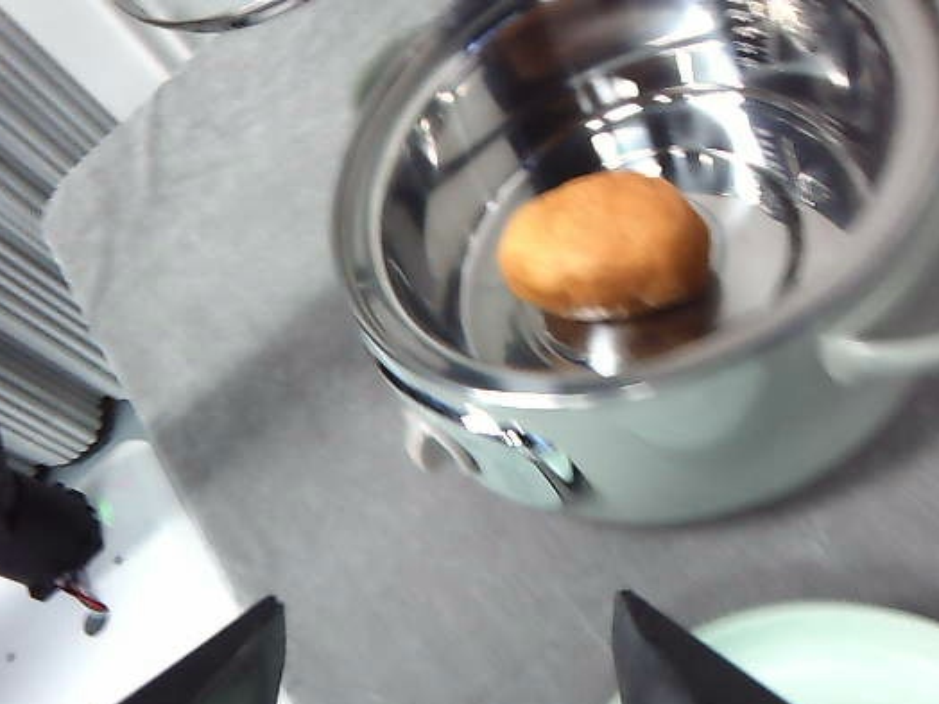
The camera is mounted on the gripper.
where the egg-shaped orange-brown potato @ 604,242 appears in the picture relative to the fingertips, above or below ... above
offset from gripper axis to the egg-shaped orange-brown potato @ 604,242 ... 6.6 centimetres to the right, then 2.3 centimetres up
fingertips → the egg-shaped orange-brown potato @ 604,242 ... 24.5 centimetres
